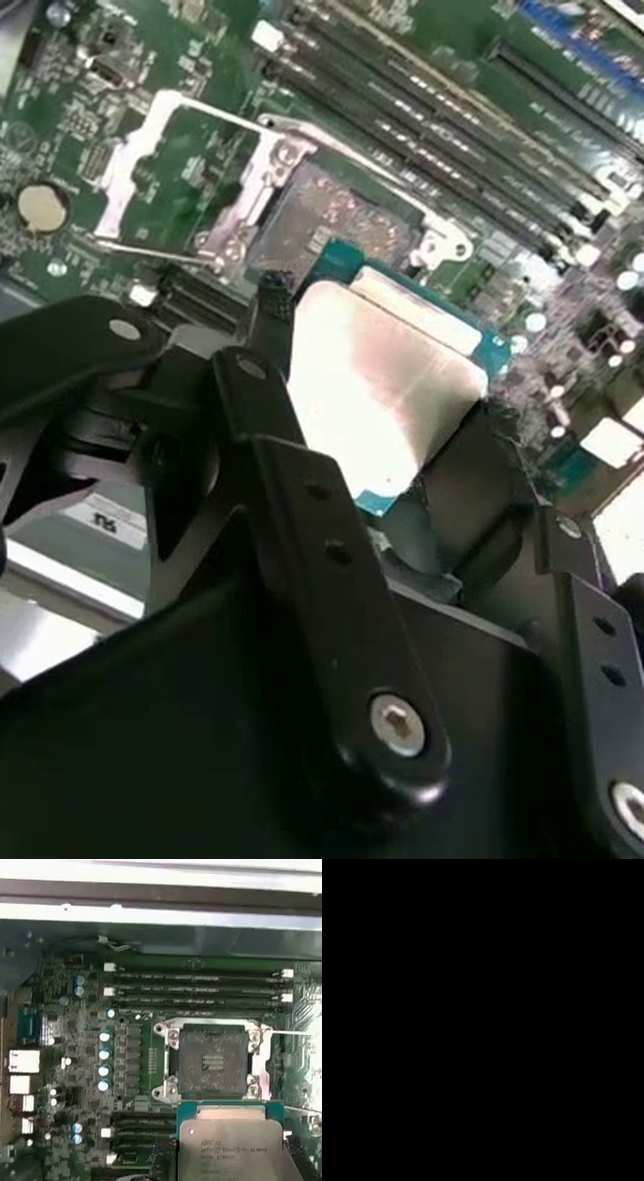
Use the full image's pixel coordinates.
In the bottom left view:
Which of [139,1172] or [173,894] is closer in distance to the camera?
[173,894]

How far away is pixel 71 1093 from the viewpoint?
0.33 m

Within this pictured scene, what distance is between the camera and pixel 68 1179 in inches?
13.09

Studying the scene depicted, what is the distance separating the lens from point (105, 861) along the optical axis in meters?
0.17

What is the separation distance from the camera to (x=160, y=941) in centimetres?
27.5

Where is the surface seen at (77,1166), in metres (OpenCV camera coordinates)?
(-0.071, 0.125, 0.331)

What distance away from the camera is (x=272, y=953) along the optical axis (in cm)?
29.0

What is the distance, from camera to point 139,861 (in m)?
0.17

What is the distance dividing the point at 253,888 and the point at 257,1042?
16.8 centimetres

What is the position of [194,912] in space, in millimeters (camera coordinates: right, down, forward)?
(16, -50, 172)

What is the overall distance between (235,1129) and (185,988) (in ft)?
0.60

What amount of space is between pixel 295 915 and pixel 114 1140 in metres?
0.23

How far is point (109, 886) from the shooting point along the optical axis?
0.17m

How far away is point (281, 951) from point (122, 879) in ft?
0.52

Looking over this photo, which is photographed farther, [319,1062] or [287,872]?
[319,1062]

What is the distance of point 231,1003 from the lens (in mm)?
317

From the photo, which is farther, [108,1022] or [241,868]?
[108,1022]

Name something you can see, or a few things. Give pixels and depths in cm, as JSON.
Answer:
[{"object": "cpu", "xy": [229, 1172], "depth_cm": 15.2}, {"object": "green board", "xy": [79, 1052], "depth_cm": 32.9}]
